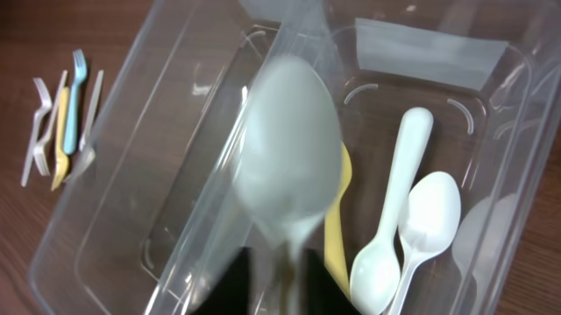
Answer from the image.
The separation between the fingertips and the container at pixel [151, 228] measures 26.2 cm.
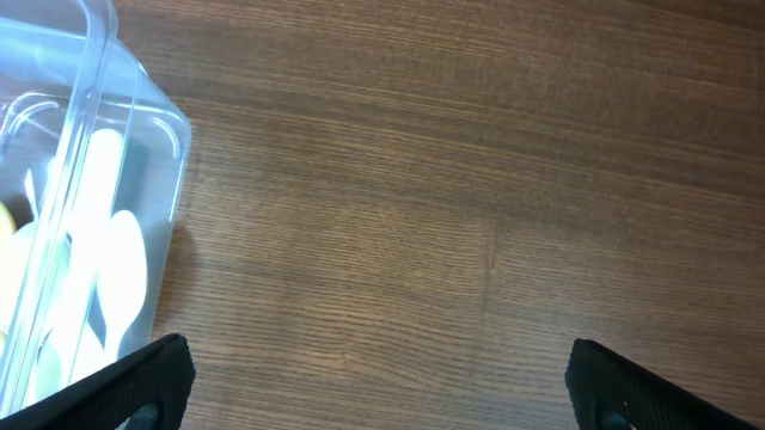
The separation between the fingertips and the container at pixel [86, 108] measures 12.8 cm.
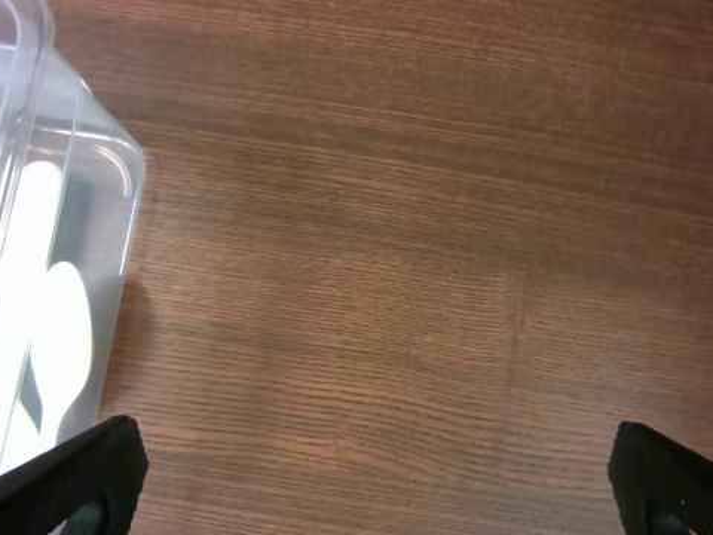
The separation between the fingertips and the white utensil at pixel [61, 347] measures 16.7 cm.
